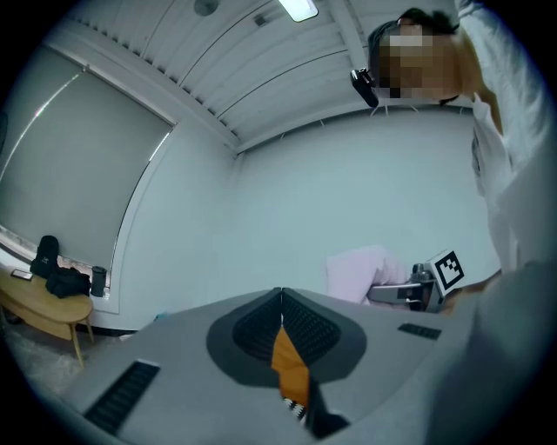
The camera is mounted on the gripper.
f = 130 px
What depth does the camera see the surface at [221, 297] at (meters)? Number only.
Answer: 1.21
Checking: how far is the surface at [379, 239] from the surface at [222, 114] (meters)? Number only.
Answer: 2.19
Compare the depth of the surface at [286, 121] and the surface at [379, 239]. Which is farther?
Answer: surface at [286, 121]
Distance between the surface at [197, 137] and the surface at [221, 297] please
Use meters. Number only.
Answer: 1.93
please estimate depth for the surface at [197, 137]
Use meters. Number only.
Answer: 1.35
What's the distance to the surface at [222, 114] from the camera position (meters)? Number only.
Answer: 1.38
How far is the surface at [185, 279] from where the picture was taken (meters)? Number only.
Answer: 1.23
